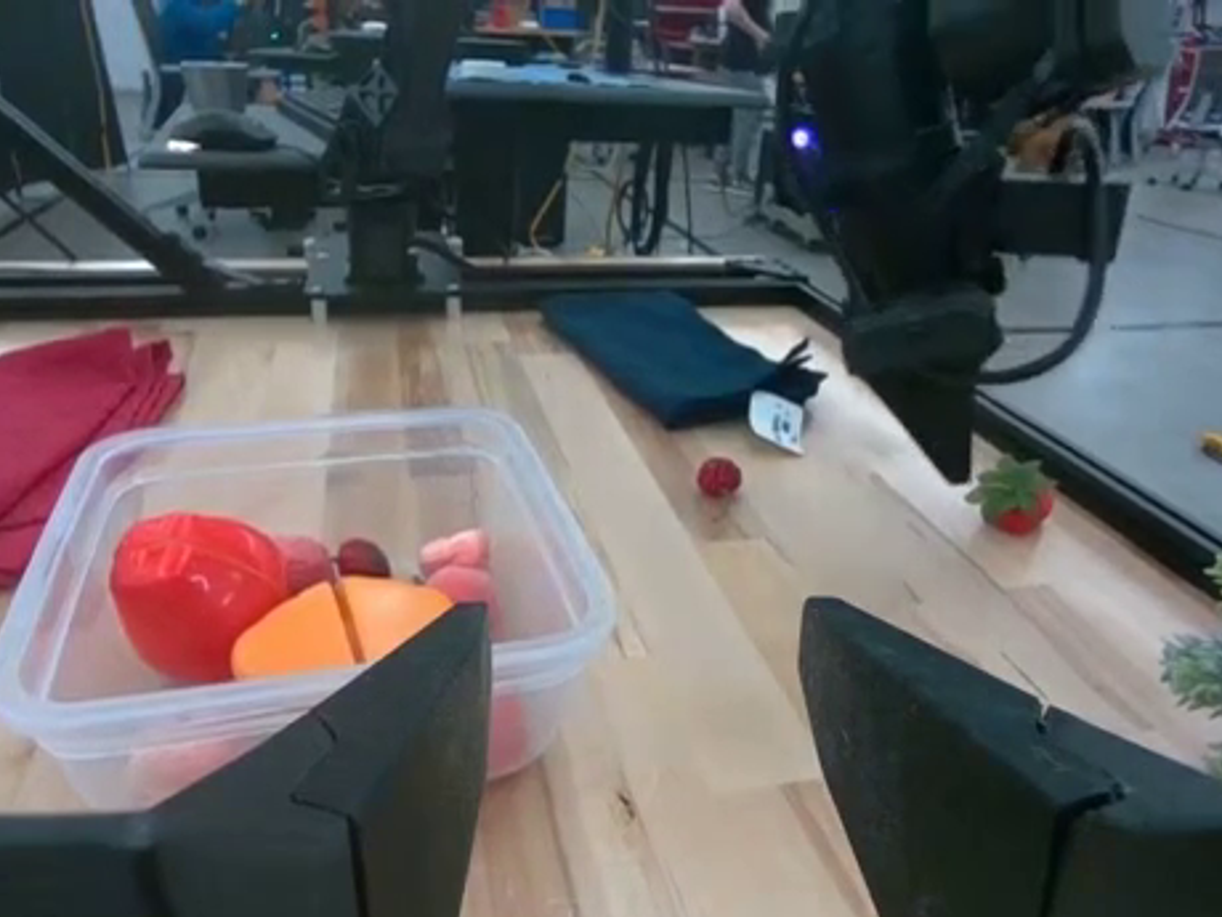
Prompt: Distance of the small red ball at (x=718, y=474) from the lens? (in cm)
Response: 45.5 centimetres

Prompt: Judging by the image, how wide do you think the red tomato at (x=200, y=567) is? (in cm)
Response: 5.2 centimetres

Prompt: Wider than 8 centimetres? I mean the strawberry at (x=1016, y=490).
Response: No

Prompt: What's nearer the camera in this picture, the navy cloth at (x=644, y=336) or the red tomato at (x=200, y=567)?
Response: The red tomato

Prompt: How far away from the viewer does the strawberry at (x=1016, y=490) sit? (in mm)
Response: 437 millimetres

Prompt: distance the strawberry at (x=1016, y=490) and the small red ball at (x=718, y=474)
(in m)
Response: 0.150 metres

